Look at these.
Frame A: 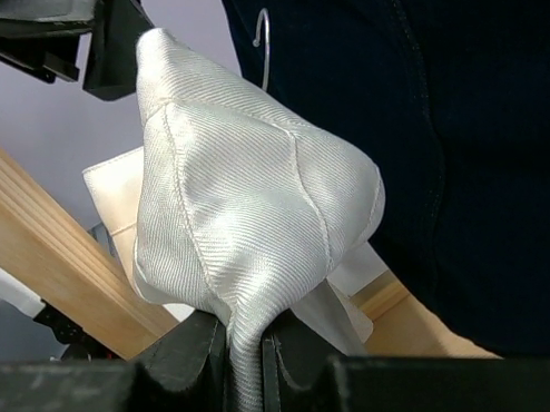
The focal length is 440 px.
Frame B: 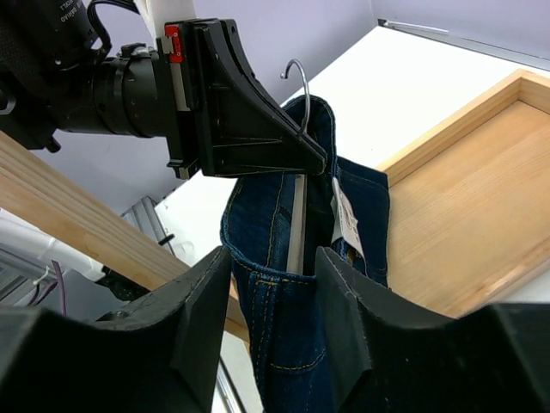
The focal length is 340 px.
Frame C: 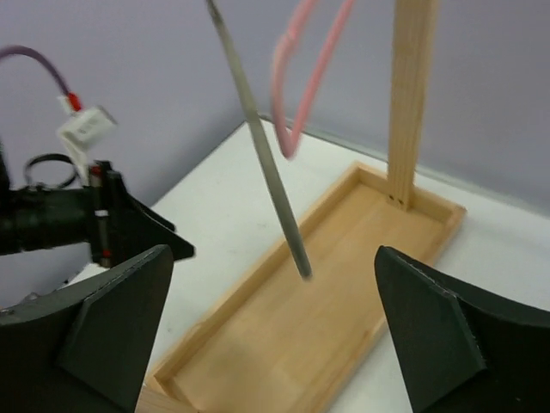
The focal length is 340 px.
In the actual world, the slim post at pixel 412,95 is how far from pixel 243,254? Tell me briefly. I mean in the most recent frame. Just about 43 cm.
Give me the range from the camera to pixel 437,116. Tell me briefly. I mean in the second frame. Looks like 60 cm.
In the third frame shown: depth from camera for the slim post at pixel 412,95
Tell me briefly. Roughly 48 cm.
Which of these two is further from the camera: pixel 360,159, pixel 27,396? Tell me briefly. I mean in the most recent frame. Pixel 360,159 is further away.
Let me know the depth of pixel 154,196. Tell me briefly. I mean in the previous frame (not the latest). Roughly 86 cm.
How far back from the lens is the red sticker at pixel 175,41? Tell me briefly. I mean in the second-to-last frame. I'd say 20 cm.
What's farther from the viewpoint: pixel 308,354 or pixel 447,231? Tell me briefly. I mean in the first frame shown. Pixel 447,231, by depth.
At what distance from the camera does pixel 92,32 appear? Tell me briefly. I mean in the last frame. It's about 65 cm away.
